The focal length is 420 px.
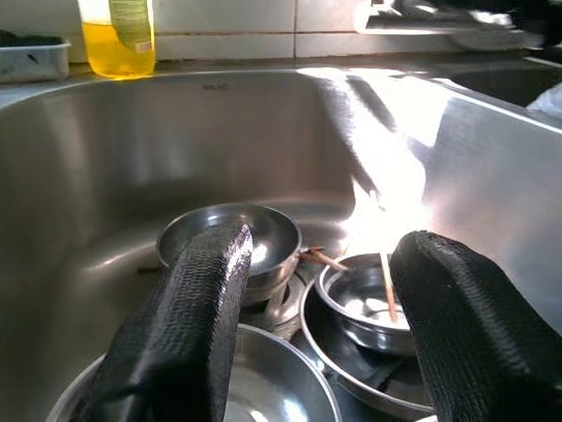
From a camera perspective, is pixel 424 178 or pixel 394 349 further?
pixel 424 178

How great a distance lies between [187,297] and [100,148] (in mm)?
419

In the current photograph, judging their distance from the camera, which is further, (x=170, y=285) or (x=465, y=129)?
(x=465, y=129)

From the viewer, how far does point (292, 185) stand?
558mm

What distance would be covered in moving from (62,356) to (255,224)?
0.23 metres

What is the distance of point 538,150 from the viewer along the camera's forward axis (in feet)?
1.14

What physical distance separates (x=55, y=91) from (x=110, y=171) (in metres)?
0.09

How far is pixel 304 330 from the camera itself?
33.2cm

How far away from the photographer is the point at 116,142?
1.483 ft

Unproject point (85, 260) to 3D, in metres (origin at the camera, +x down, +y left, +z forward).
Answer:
(0.049, 0.197, 0.427)

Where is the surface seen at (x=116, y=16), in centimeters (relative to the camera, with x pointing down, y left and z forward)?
(-19.5, 16.4, 41.8)

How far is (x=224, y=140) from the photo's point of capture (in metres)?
0.52

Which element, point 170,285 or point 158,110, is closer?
point 170,285

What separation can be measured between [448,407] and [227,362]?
0.125ft

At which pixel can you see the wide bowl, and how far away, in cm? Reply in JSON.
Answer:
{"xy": [269, 411], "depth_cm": 28.8}

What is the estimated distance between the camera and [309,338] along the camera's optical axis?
0.32 metres

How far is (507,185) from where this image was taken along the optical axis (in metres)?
0.38

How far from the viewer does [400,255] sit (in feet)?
0.32
